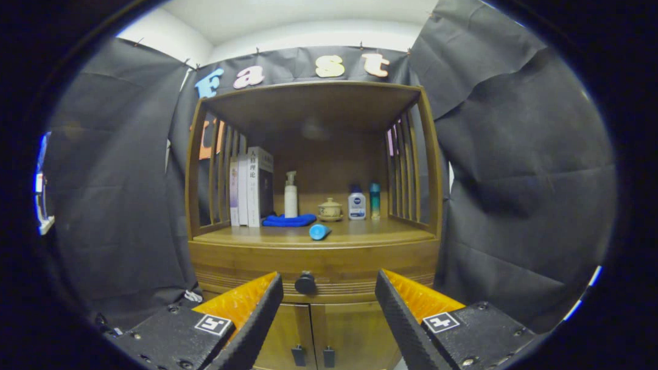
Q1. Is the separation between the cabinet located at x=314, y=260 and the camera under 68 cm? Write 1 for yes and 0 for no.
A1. 1

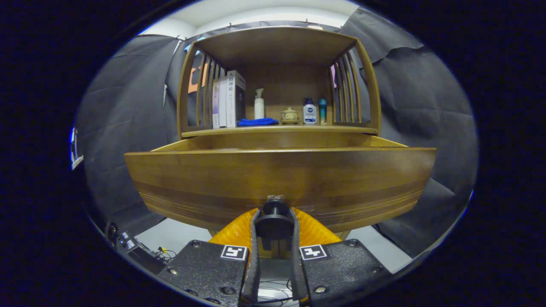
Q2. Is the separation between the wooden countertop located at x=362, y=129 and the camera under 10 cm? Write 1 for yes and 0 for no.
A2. 0

